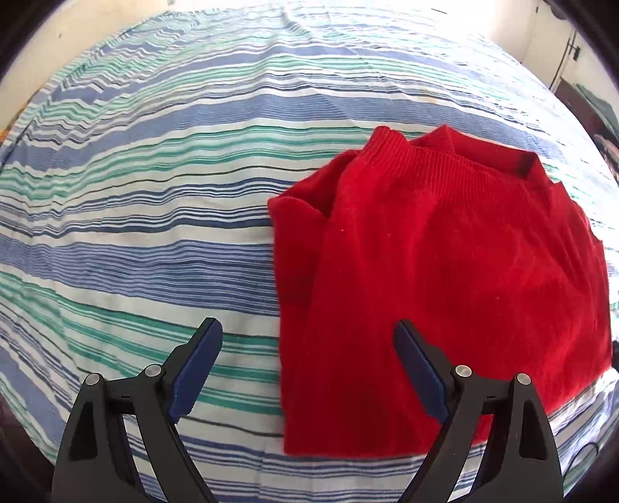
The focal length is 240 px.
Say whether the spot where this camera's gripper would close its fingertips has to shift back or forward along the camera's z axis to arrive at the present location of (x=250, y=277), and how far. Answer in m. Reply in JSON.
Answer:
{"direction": "forward", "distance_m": 0.030}

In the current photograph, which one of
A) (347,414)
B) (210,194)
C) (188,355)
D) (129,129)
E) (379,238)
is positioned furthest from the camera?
(129,129)

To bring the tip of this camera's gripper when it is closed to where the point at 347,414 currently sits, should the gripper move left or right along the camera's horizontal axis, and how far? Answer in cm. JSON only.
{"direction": "right", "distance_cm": 2.3}

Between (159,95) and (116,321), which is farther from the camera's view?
(159,95)

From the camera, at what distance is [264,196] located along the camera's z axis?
185 mm

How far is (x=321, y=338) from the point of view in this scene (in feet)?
0.413

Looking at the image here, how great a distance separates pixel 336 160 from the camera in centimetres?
16.9

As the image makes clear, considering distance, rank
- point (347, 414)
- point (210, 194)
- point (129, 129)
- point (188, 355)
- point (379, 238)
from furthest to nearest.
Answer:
point (129, 129), point (210, 194), point (379, 238), point (347, 414), point (188, 355)

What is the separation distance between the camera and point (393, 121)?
0.712 feet

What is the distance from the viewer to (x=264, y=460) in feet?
0.364

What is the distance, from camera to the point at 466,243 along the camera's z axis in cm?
14.7

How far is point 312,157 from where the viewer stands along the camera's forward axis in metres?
0.201

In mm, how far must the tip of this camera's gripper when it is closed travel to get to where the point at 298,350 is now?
20

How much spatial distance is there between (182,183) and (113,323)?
0.143m

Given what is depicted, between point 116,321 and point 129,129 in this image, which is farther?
point 129,129

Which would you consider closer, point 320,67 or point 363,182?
point 363,182

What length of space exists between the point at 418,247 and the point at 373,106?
18.6 cm

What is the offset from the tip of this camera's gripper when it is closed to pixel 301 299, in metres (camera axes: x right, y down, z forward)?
(-0.003, -0.009, 0.011)

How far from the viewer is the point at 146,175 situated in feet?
0.674

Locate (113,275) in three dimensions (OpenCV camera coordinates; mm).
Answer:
(-174, 17, 164)

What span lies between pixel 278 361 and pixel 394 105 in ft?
0.946

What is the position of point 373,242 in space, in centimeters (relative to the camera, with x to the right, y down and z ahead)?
(4.0, -0.9, 14.2)

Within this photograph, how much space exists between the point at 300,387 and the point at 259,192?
0.146 metres

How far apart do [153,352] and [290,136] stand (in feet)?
0.735

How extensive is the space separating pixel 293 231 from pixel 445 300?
0.110 meters

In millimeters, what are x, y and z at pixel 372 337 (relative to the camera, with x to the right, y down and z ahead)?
(35, 44, 121)

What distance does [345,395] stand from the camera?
0.115 m
